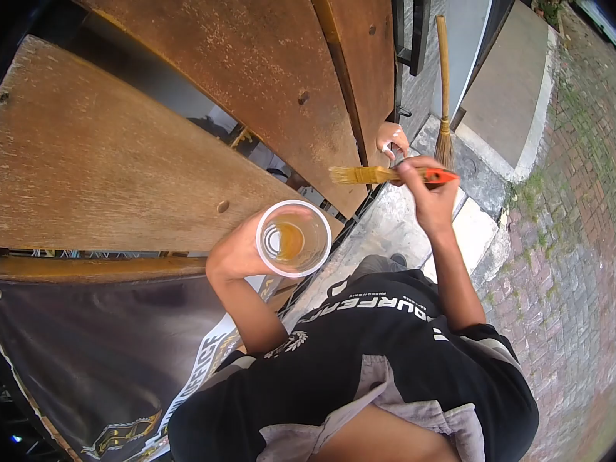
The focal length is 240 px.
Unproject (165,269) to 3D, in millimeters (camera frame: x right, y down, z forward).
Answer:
(-182, 47, 260)

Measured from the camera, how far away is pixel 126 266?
0.20 meters

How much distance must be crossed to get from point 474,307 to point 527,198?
1.67 m

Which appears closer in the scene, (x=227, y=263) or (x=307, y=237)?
(x=227, y=263)

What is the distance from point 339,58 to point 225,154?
0.681 ft

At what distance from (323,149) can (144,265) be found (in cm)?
33.2

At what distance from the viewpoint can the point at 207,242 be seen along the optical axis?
0.30m

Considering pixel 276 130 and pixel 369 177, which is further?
pixel 369 177

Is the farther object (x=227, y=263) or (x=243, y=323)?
(x=243, y=323)

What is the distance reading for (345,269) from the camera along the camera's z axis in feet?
4.62

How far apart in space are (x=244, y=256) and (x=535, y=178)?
2095mm

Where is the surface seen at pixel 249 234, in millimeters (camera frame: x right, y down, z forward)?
(-74, 4, 293)

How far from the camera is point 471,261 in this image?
4.127ft

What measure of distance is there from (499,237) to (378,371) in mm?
1638

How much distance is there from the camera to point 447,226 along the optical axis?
27.7 cm

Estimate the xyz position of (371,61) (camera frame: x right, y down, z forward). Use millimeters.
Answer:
(102, -283, 308)

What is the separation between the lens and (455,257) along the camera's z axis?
11.29 inches

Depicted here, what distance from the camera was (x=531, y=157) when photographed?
45.71 inches

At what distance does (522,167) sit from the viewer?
3.829 ft

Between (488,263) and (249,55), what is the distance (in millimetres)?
1698

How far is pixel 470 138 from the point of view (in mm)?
1285
